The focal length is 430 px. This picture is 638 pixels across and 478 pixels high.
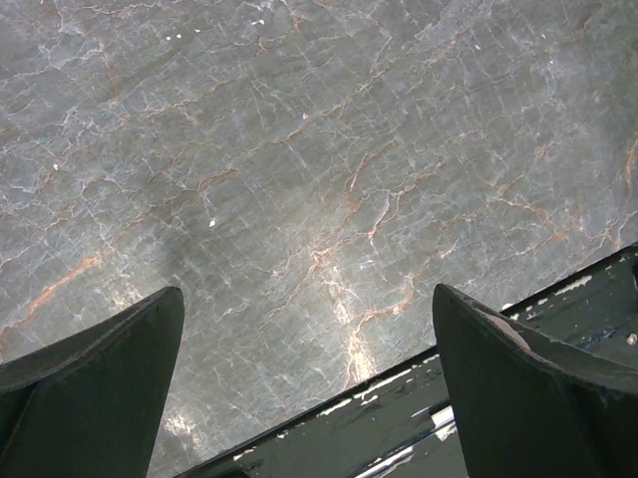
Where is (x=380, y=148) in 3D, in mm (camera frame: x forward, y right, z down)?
(346, 49, -72)

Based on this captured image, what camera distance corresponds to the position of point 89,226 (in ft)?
0.932

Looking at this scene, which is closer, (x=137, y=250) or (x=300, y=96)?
(x=137, y=250)

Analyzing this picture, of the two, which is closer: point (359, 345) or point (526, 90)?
point (359, 345)

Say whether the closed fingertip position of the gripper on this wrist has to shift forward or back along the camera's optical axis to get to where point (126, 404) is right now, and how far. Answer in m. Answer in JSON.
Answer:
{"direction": "back", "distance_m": 0.047}

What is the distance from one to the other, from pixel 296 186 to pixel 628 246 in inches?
13.74

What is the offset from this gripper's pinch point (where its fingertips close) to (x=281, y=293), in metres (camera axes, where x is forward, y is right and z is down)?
(0.175, -0.024, 0.022)

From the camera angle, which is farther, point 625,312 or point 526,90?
point 625,312

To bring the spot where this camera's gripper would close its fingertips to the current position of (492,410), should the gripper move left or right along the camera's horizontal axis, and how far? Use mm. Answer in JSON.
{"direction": "right", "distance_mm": 45}

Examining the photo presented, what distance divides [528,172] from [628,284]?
163 mm

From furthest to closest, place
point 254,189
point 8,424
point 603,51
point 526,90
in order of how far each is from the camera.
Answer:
point 603,51, point 526,90, point 254,189, point 8,424

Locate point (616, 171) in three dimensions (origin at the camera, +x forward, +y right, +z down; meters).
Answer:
(0.421, 0.290, -0.066)

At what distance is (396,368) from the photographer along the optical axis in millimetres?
356

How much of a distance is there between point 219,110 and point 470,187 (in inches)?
8.51

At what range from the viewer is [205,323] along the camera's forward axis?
308 millimetres

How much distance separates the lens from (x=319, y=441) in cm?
33.6

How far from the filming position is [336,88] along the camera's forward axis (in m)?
0.333

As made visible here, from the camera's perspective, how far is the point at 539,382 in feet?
0.261

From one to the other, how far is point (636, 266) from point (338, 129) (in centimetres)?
33.4

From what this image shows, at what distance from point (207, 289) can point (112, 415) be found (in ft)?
0.711

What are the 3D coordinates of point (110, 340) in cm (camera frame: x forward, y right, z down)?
(9.5, -4.6, 2.2)

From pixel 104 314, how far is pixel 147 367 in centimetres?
20.2

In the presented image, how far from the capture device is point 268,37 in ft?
1.038

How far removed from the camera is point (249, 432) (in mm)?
320

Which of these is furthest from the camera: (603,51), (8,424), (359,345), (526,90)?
(603,51)

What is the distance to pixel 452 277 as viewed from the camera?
1.208 ft

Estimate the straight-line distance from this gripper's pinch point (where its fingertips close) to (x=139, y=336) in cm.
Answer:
5.8
